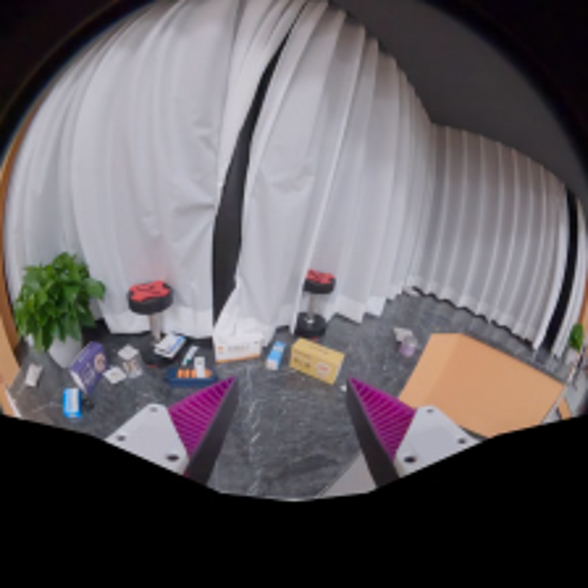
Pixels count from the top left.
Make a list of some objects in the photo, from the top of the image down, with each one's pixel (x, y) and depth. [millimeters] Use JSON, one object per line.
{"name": "white curtain", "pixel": [337, 185], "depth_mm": 840}
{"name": "red and black stool", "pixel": [150, 300], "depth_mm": 594}
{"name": "red and black stool", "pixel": [311, 324], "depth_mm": 1024}
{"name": "white box", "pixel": [237, 347], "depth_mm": 785}
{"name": "blue and white box", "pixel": [169, 347], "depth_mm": 684}
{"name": "blue and white box", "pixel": [276, 353], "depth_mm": 815}
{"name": "yellow cardboard box", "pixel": [321, 363], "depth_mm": 740}

